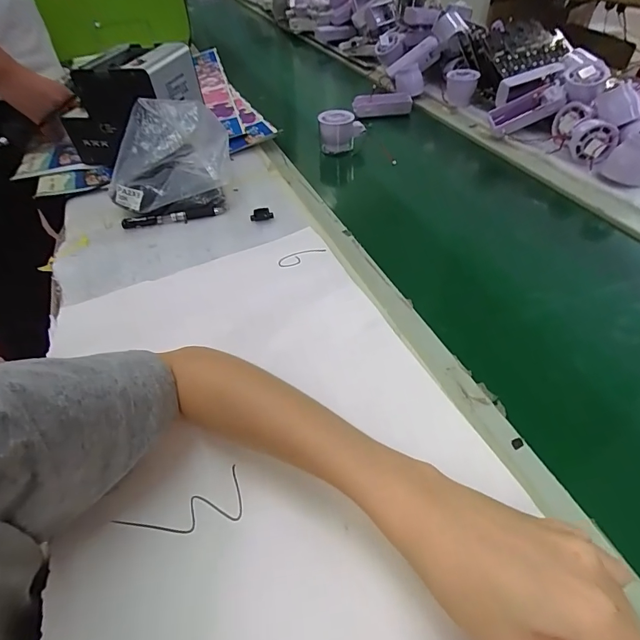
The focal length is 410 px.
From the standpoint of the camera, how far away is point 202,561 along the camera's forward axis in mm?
263

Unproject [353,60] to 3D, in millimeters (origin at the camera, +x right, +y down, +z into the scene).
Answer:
(83, -640, 1019)

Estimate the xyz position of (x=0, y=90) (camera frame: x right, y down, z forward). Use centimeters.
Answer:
(-52.9, -37.9, 68.3)

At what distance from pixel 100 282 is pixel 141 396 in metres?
0.27

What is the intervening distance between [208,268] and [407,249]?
39.5 cm

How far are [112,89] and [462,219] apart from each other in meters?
0.59

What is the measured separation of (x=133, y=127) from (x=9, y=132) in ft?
1.21

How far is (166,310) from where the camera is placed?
45.6 cm

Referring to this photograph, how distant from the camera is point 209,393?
281 millimetres

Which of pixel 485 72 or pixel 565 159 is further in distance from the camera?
pixel 485 72

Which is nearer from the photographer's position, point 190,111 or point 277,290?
point 277,290

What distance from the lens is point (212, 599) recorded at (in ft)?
0.81

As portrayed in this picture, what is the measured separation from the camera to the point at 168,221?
1.796 feet

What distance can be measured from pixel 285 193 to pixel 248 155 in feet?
0.48

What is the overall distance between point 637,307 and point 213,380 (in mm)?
414

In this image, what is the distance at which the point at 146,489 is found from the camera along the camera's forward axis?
0.30 meters

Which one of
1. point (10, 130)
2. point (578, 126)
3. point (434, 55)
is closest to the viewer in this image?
point (578, 126)

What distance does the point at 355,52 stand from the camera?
3.304ft

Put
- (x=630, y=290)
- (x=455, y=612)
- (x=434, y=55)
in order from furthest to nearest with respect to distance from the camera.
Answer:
(x=434, y=55) → (x=630, y=290) → (x=455, y=612)

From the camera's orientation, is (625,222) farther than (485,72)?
No

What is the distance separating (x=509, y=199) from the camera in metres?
0.69

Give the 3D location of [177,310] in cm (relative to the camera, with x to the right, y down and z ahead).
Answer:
(-15.8, -1.0, 45.8)

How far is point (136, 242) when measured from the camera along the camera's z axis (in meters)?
0.52
